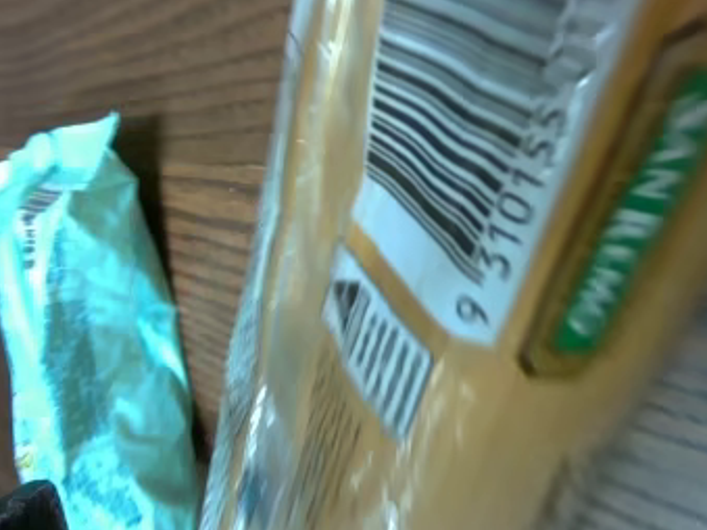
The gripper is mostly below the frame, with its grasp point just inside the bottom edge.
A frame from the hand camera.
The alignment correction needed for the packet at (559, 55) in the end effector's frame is 1cm to the right and 6cm up.
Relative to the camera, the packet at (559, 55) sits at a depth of 5cm.
